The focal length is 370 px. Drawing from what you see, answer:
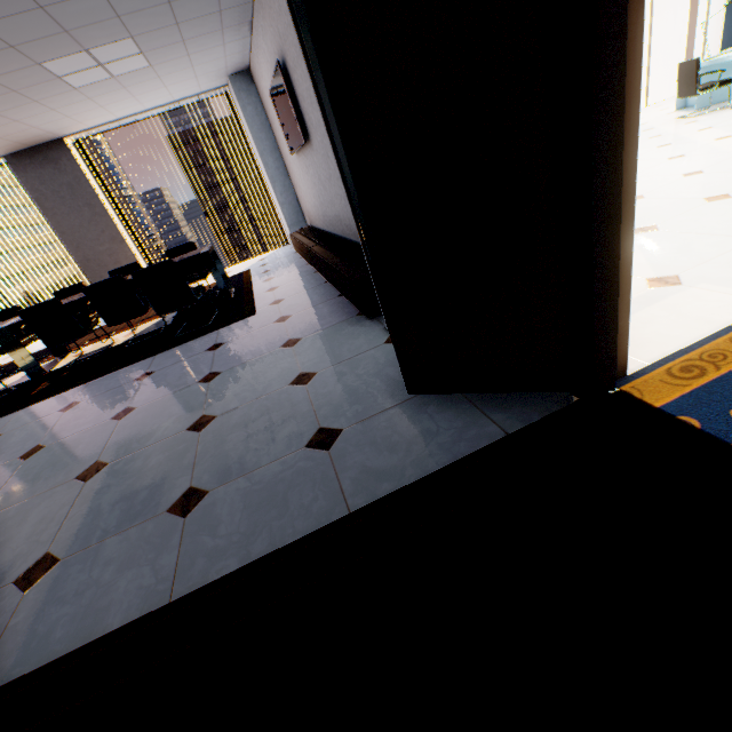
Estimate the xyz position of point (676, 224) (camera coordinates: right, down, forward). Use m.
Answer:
(2.44, -1.11, 2.88)

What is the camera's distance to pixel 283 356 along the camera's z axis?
306cm

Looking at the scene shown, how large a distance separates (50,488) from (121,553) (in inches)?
45.4

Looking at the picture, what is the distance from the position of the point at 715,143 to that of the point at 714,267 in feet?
12.9

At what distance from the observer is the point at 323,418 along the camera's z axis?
2.12 metres

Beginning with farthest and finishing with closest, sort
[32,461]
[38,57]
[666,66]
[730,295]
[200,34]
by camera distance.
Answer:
[666,66]
[200,34]
[38,57]
[32,461]
[730,295]

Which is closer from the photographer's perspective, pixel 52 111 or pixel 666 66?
pixel 52 111

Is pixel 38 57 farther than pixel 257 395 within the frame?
Yes

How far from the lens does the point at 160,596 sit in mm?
1429

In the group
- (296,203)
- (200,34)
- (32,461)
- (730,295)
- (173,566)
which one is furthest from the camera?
(296,203)

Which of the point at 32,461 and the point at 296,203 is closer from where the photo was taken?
the point at 32,461

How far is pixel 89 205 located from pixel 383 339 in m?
7.20

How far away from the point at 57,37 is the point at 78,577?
189 inches

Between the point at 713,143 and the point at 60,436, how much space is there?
7.86 meters

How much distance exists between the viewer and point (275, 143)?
22.5 feet

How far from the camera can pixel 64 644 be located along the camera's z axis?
1378 mm

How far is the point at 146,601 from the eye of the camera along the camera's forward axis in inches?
56.3

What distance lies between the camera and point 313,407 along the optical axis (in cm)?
224

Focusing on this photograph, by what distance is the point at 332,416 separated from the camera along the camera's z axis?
210 centimetres

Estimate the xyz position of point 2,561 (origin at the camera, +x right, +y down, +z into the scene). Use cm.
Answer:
(-189, 102, 191)

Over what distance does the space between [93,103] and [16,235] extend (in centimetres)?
8225

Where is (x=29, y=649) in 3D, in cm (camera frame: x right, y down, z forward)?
(-130, 109, 141)

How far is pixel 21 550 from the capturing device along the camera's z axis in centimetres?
194
